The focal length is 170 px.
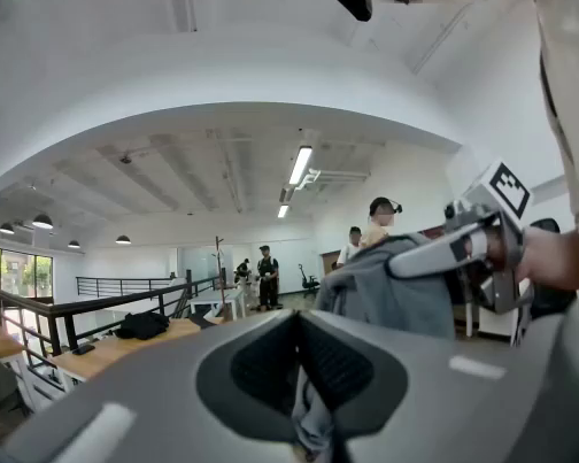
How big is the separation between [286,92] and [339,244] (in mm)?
4665

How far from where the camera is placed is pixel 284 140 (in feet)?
10.41

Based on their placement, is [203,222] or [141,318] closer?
[141,318]

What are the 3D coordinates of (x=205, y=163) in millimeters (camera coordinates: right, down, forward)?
(-2064, -1639, 3818)

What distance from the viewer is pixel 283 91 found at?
0.95 m

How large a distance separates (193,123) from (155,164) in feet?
12.51

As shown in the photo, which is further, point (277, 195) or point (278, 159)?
point (277, 195)

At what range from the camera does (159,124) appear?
0.90 metres

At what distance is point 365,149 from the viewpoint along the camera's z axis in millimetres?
3189

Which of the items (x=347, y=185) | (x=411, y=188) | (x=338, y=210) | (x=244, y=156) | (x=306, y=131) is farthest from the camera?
(x=338, y=210)

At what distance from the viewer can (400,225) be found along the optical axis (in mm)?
2762

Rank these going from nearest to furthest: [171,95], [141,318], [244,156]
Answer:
[171,95] < [141,318] < [244,156]

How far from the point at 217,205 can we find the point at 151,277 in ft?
13.87

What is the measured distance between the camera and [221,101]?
0.88 metres

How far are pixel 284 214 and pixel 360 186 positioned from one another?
2929 millimetres

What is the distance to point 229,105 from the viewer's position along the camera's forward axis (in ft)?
2.99

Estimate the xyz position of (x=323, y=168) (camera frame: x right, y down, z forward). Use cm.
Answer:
(81.9, -153.1, 399.0)

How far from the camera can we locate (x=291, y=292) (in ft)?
21.22

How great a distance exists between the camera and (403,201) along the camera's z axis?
2.61 meters

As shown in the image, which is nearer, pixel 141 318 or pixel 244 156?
pixel 141 318

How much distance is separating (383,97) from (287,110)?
2.969 ft

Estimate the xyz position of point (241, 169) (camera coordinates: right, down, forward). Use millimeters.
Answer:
(-1203, -1555, 4125)

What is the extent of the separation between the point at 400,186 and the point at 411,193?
0.975 feet
